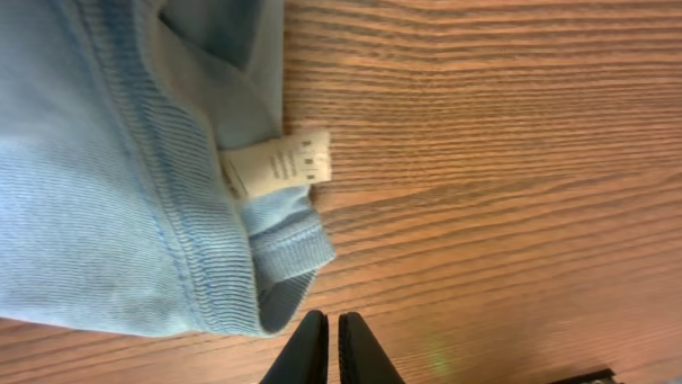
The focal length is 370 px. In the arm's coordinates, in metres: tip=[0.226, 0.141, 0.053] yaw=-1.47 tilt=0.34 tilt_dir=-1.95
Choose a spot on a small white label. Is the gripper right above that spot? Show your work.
Small white label: pixel (276, 164)
Going straight down, the gripper lands at: (290, 215)
Gap right in the picture ≈ -0.004 m
Gap up in the picture ≈ 0.021 m
Picture right, in the arm's axes = (cos(yaw), sin(yaw)) = (cos(-1.47), sin(-1.47)) = (0.101, -0.995)
Picture up, in the arm's axes = (-sin(yaw), cos(yaw)) = (0.995, 0.101)
Move = gap right · picture right + gap up · picture up = -0.004 · (0.101, -0.995) + 0.021 · (0.995, 0.101) = (0.020, 0.006) m
New position = tip + move = (0.226, 0.141) + (0.020, 0.006) = (0.246, 0.147) m
Distance to move = √(0.020² + 0.006²) = 0.021 m
Lined up (within 0.02 m)? 0.021 ≥ 0.02, so no
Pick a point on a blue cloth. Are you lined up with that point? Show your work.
Blue cloth: pixel (128, 81)
Going straight down, the gripper lands at: (290, 215)
Gap right in the picture ≈ -0.042 m
Gap up in the picture ≈ 0.053 m
Picture right, in the arm's axes = (cos(yaw), sin(yaw)) = (cos(-1.47), sin(-1.47)) = (0.101, -0.995)
Picture up, in the arm's axes = (-sin(yaw), cos(yaw)) = (0.995, 0.101)
Move = gap right · picture right + gap up · picture up = -0.042 · (0.101, -0.995) + 0.053 · (0.995, 0.101) = (0.048, 0.047) m
New position = tip + move = (0.226, 0.141) + (0.048, 0.047) = (0.274, 0.188) m
Distance to move = √(0.048² + 0.047²) = 0.067 m
Lined up (within 0.02 m)? 0.067 ≥ 0.02, so no
